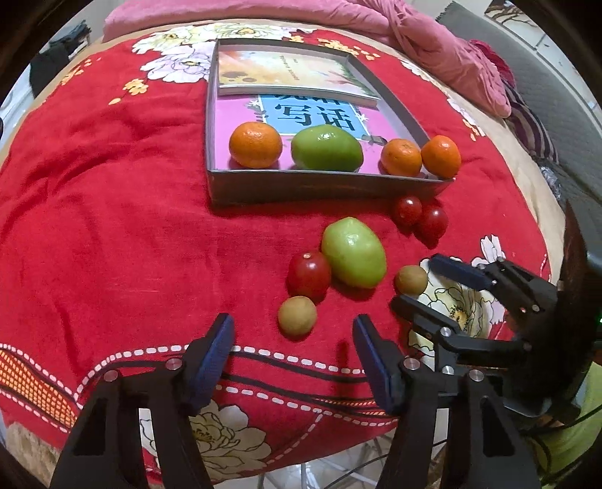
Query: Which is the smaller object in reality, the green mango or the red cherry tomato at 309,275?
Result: the red cherry tomato
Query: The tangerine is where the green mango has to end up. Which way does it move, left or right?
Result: left
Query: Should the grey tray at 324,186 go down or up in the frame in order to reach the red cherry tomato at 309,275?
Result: down
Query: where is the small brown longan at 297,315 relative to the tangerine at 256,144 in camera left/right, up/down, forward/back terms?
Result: right 1.1 inches, down 4.4 inches, back 0.5 inches
